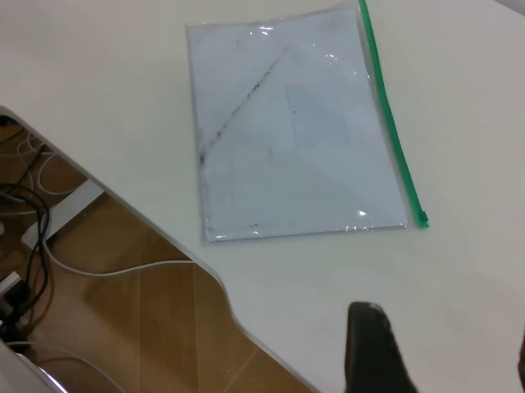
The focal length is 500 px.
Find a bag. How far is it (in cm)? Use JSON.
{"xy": [295, 131], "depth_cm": 58.2}
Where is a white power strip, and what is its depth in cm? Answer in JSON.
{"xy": [61, 214], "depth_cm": 146.6}
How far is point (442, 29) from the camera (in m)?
0.680
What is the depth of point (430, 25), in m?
0.682
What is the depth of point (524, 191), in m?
0.556
